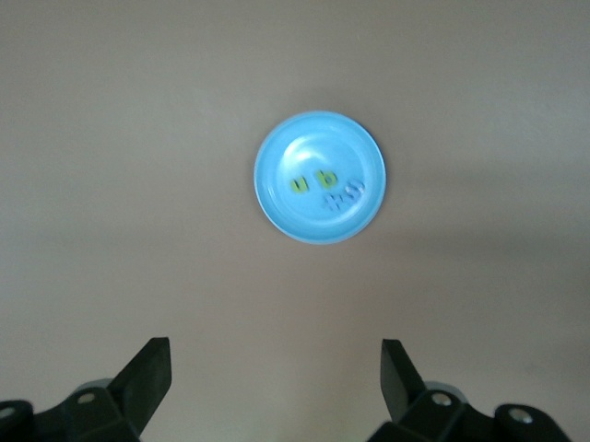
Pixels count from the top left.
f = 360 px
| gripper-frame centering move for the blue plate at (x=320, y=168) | 45mm right, 116mm up |
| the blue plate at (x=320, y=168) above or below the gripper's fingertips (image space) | above |
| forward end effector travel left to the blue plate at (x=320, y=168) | 406mm |
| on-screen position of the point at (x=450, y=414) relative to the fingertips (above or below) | below |
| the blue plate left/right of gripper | right |
